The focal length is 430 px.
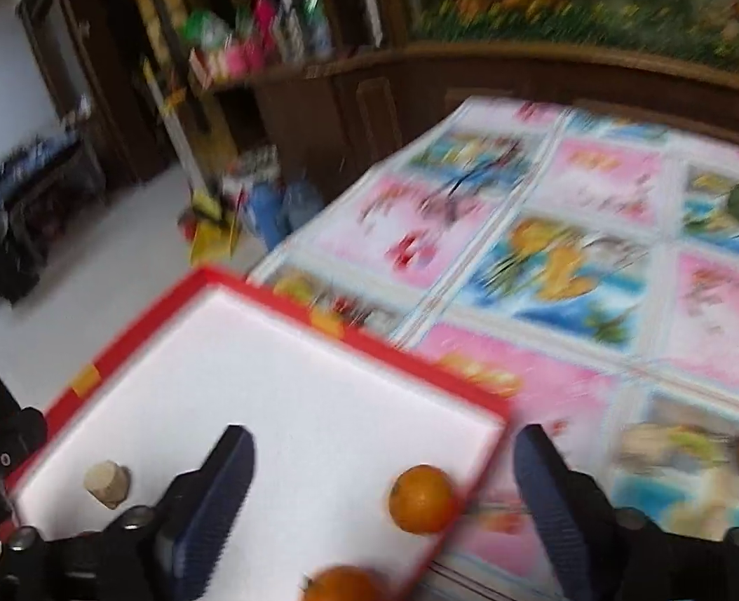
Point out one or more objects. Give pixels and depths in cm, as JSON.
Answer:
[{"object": "white floor", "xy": [141, 262], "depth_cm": 217.0}, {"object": "pale beige round fruit", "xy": [106, 484], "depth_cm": 20.2}]

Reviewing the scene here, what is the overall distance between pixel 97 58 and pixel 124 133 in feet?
2.34

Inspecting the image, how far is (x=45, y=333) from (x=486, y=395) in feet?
8.46

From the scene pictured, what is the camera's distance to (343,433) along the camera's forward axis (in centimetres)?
22.7

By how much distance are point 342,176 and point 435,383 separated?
140.3 centimetres

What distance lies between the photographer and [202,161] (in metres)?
2.08

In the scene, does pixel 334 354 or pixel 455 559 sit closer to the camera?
pixel 455 559

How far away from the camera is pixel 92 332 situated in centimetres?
179.5

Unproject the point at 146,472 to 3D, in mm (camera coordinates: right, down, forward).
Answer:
(-138, 103, 225)

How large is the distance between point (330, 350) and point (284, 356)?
1.25 inches

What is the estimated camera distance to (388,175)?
0.43 meters

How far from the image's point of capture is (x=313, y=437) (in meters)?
0.23

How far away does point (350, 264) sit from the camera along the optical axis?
0.35 metres

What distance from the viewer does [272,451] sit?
225mm

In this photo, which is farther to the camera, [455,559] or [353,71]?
[353,71]

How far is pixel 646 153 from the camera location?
373 millimetres

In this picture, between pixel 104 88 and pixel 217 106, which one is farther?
pixel 104 88

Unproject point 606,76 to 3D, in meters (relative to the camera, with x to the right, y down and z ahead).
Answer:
(0.611, -0.594, 0.894)
